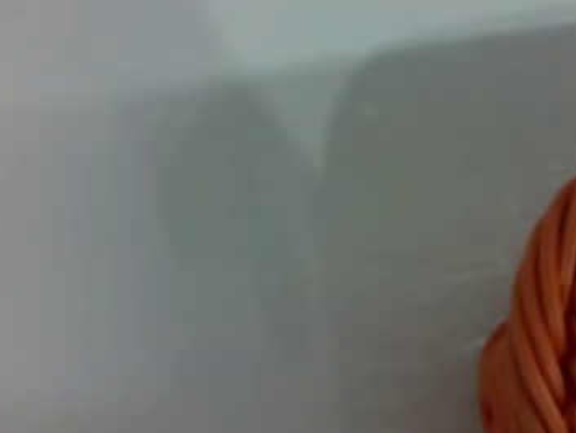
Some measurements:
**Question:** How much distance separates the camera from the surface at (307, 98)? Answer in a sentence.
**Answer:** The surface at (307, 98) has a depth from the camera of 10.6 in.

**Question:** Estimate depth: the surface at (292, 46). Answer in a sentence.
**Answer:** The camera is separated from the surface at (292, 46) by 10.6 in.

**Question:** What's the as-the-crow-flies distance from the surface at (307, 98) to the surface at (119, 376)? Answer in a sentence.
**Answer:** The distance separating the surface at (307, 98) and the surface at (119, 376) is roughly 3.5 in.

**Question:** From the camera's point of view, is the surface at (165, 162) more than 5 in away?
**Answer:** Yes.

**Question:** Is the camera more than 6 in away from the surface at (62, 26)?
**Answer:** Yes.

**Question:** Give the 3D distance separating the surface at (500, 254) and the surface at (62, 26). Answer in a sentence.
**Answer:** The estimated distance from the surface at (62, 26) to the surface at (500, 254) is 5.3 in.

